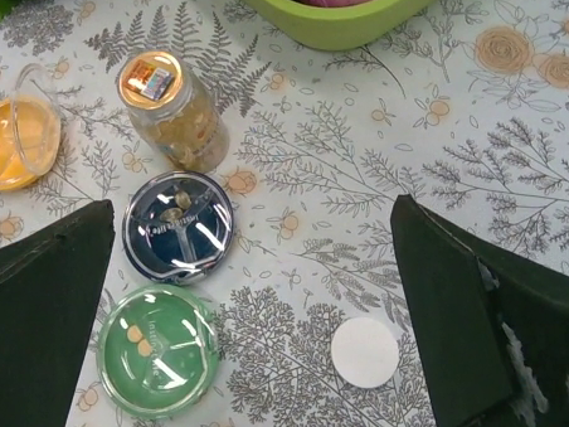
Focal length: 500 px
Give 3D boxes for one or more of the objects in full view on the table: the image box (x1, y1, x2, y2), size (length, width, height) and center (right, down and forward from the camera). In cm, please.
1. glass jar: [118, 52, 229, 173], [4.5, 4.4, 9.6], [-6.3, -5.7, 30.5] cm

